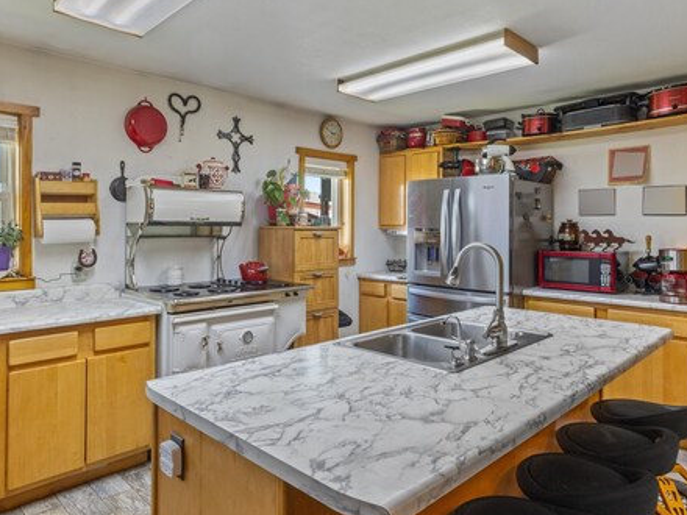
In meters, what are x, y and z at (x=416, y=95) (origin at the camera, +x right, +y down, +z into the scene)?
(0.58, -1.30, 3.92)

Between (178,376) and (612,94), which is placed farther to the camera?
(612,94)

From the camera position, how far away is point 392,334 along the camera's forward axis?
84.0 inches

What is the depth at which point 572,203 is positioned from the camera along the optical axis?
421 centimetres

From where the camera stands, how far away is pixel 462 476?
3.43ft

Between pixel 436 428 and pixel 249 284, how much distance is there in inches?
105

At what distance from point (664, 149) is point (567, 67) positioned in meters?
1.11

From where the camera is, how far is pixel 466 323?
2.47 meters

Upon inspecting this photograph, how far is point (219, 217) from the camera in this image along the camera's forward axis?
344 cm

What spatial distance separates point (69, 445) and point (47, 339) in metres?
0.57

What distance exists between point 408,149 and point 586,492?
157 inches

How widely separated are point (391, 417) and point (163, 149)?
287 centimetres

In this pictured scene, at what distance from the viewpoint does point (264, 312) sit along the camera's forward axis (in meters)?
3.39

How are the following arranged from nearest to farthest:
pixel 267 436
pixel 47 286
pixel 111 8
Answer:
1. pixel 267 436
2. pixel 111 8
3. pixel 47 286

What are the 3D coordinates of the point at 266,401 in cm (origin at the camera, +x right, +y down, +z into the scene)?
(-21, 39, 135)

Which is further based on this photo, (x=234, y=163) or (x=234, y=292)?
(x=234, y=163)

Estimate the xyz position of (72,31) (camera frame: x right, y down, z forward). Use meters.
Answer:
(-1.48, -1.23, 2.56)

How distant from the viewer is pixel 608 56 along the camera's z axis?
3.04m

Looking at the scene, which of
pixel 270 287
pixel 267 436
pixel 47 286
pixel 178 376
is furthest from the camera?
pixel 270 287

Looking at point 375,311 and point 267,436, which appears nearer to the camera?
point 267,436

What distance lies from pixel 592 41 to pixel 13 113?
3.36 metres

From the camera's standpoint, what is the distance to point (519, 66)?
2.96 metres

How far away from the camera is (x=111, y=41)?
2.70m
